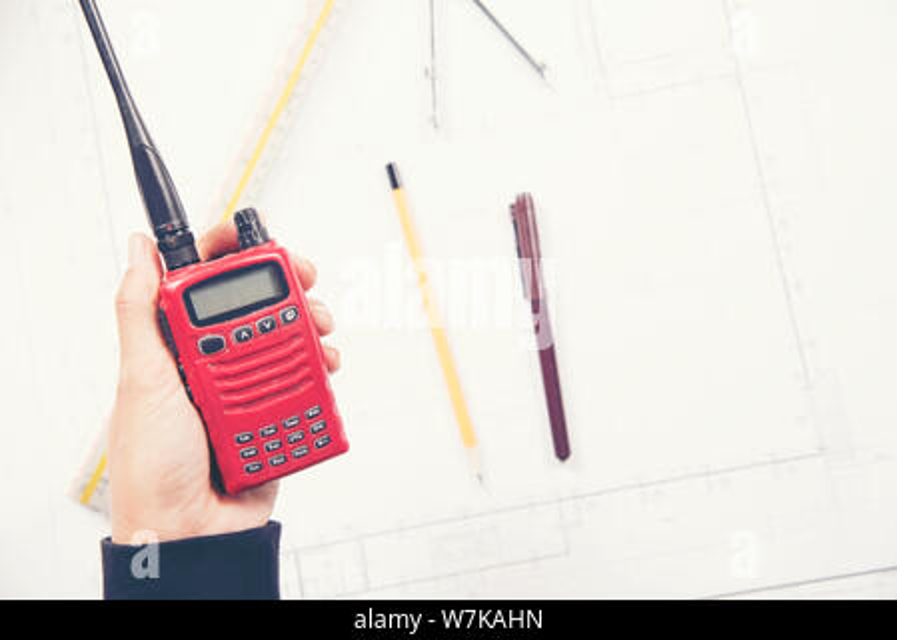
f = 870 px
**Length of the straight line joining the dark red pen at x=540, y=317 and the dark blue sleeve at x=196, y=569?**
21.6 centimeters

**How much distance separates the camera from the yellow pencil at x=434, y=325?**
47.4 centimeters

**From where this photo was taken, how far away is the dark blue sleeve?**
38.6 centimeters

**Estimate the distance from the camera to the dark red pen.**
47.5 centimeters

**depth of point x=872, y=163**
48.3 centimeters

